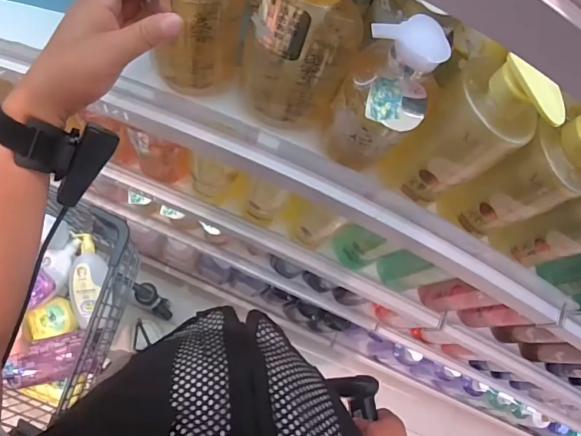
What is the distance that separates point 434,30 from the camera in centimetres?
27.9

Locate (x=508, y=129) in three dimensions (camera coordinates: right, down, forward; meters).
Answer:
(0.156, -0.061, 0.302)

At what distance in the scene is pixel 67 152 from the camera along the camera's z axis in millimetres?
332

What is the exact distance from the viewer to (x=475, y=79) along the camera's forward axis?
295mm

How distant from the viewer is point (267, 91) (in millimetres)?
397

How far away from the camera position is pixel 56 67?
28.5cm

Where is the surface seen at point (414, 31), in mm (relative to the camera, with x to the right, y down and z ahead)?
(86, -116, 278)

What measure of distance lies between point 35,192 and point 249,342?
22.0cm

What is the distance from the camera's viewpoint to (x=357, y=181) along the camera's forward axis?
431 mm

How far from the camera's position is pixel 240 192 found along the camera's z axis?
0.643 metres

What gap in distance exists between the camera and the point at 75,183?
0.347 meters

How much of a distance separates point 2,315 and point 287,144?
279mm

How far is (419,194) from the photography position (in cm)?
40.3

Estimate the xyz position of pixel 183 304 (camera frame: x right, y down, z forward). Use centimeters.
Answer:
(-29.9, 24.5, 128.8)
